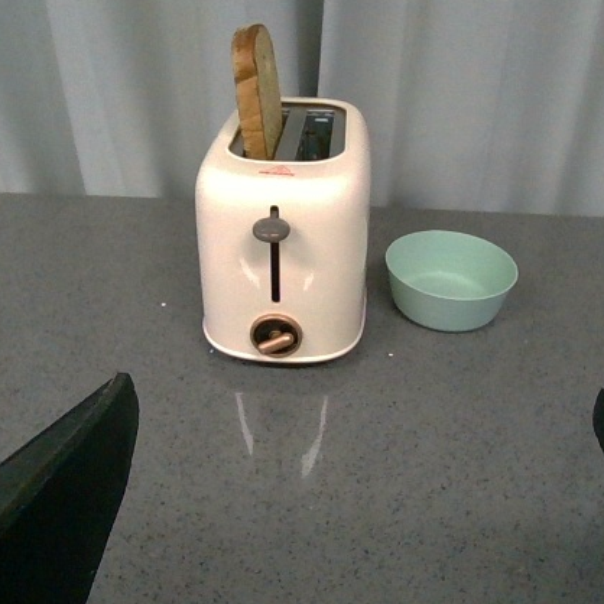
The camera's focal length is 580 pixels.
How far forward is the toaster, measured from the fingertips along where the gripper points?
a. 14.1 cm b. 27.0 cm c. 7.3 cm
=> b
Test item: indicate whether the toaster is located left or right of the gripper.
a. right b. left
=> b
